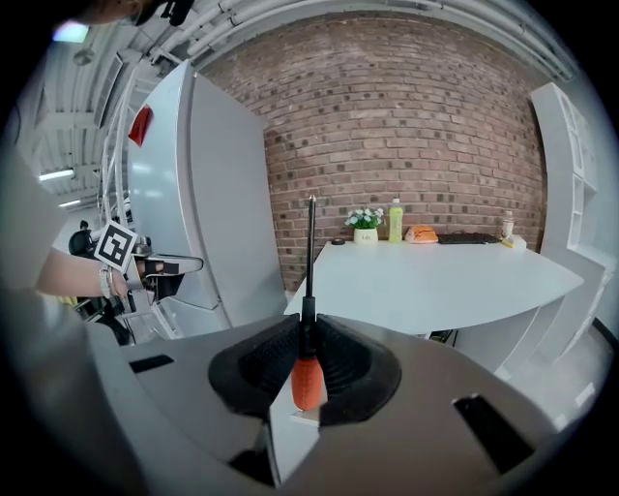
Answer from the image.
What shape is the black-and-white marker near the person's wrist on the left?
The marker is square.
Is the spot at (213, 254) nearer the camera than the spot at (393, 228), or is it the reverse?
the spot at (213, 254)
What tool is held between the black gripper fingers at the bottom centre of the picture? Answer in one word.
Screwdriver
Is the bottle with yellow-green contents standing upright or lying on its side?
The bottle is standing upright.
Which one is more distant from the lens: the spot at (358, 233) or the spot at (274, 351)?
the spot at (358, 233)
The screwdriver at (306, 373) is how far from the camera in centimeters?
10.1 cm
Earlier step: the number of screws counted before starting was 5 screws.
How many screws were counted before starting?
5 screws
